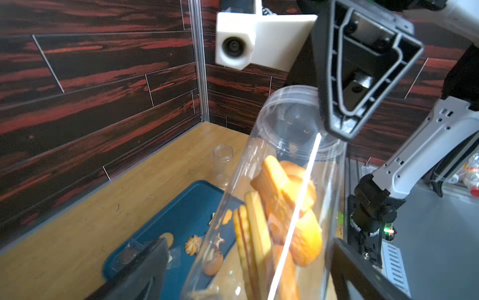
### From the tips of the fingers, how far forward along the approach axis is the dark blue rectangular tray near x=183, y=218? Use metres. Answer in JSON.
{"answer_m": 0.271}

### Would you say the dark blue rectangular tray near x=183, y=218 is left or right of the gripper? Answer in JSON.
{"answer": "left"}

